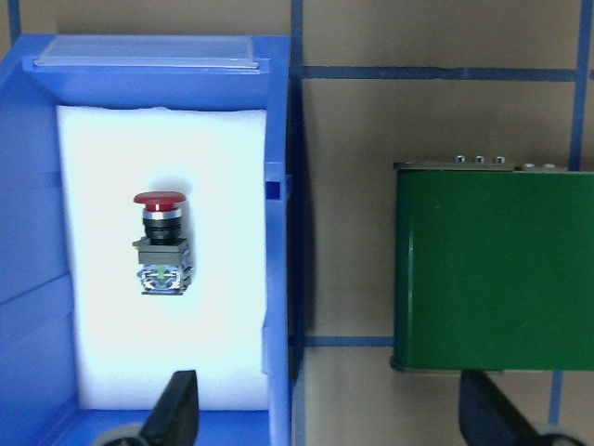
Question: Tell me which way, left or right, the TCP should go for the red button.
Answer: left

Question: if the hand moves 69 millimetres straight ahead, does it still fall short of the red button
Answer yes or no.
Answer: yes

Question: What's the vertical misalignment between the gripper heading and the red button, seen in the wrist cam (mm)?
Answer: 57 up

